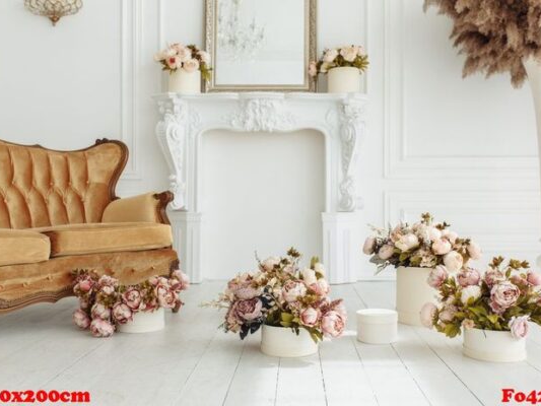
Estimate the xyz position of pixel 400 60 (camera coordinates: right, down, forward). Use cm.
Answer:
(97, -106, 422)

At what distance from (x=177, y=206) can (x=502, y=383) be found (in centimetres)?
275

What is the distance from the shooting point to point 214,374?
1902 mm

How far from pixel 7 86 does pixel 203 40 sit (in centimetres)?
152

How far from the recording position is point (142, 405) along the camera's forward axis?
1615 millimetres

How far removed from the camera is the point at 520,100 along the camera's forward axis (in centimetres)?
418

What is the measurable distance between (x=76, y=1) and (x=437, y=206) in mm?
3068

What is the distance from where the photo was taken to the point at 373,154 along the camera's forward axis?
424cm

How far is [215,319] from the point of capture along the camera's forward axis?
281 centimetres

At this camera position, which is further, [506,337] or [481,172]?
[481,172]

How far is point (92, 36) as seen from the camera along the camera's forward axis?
429cm

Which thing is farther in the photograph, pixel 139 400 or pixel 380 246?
pixel 380 246

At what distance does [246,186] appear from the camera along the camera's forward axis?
4312 millimetres

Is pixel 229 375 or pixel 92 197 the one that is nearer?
pixel 229 375

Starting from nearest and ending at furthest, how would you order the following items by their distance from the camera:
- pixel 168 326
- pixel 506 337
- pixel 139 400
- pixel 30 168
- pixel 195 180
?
1. pixel 139 400
2. pixel 506 337
3. pixel 168 326
4. pixel 30 168
5. pixel 195 180

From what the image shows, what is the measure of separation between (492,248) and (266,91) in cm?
202

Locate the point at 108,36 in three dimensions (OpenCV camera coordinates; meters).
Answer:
(-1.22, -1.26, 4.30)

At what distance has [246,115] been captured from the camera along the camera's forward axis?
408 centimetres

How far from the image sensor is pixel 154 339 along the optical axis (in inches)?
94.3

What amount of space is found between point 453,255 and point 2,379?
1.82 meters

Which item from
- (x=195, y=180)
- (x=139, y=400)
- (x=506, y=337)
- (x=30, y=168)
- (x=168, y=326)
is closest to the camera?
(x=139, y=400)

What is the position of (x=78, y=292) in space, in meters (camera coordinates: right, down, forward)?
(-0.87, 0.41, 2.59)

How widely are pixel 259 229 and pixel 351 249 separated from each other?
713 mm
